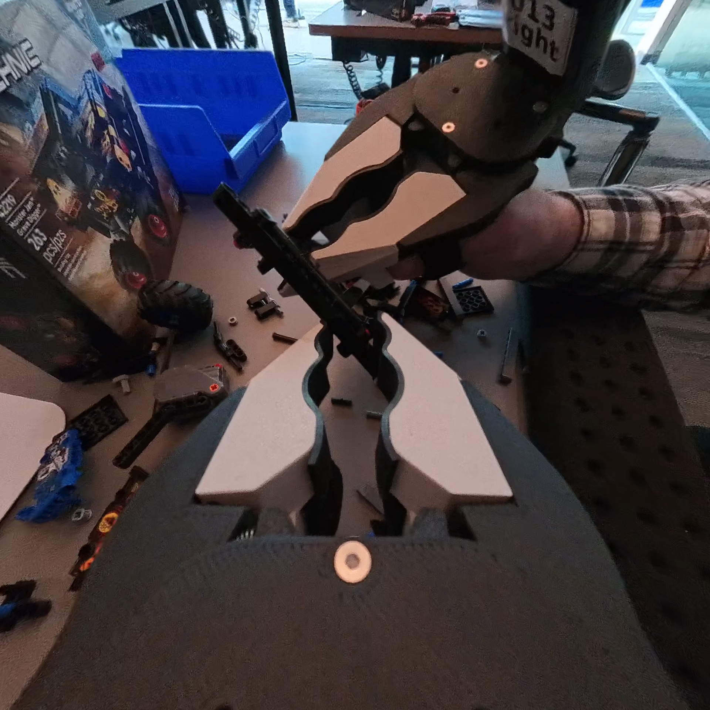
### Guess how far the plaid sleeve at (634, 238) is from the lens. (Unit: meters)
0.215 m

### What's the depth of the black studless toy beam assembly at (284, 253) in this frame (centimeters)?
12.4 cm

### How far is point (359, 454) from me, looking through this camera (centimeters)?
21.3 cm

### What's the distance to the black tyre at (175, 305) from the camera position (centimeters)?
23.5 cm

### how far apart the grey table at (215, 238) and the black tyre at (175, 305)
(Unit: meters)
0.161 m

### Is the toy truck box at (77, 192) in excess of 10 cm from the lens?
yes

